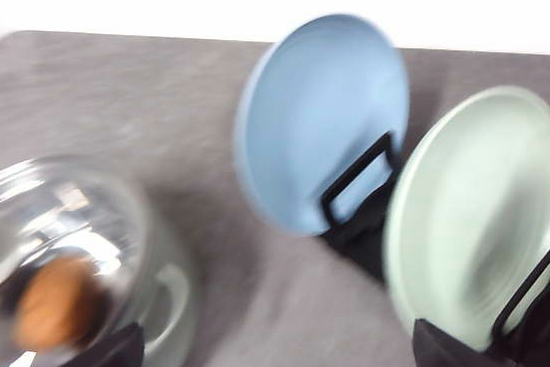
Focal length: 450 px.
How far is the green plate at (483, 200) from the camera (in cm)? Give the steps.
Real size ≈ 20.1 cm
Opposite edges: (402, 321), (546, 104)
Size in the image = √((546 − 402)² + (321 − 104)²) = 260 px
Depth = focal length × real size / size in the image = 450 × 20.1 / 260 = 34.8 cm
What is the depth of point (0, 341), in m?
0.457
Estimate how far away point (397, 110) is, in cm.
46.7
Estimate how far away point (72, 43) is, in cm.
80.5
